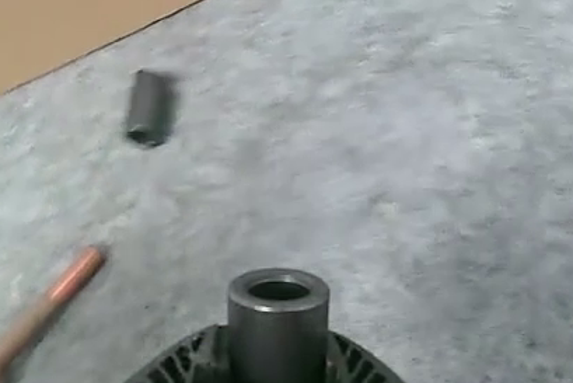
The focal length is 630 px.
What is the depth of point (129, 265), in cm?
27.6
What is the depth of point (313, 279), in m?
0.130
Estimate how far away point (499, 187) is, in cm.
25.2
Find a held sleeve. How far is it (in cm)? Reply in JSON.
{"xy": [276, 314], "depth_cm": 11.6}
